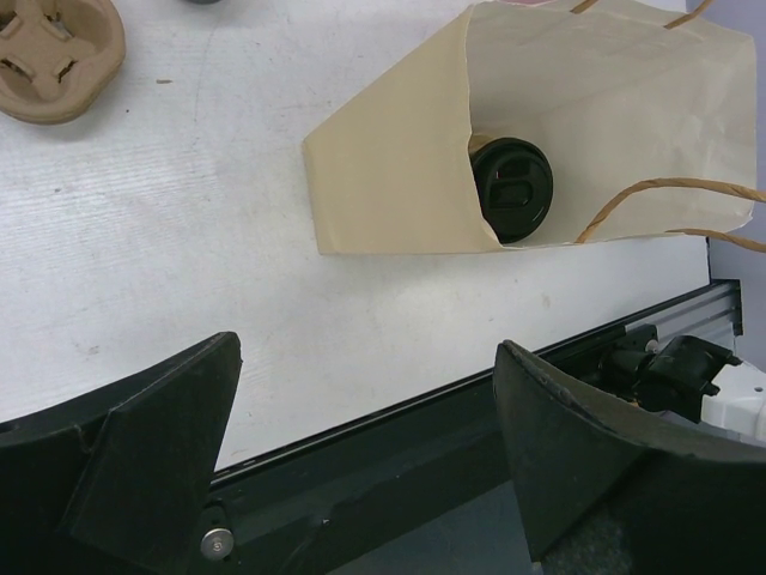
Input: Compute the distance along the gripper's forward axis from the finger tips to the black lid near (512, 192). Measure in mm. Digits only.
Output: 237
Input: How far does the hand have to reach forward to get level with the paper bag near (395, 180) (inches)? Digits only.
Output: 6
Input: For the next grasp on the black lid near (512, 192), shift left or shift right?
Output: right
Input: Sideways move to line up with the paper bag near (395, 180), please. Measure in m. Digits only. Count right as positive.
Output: 0.01
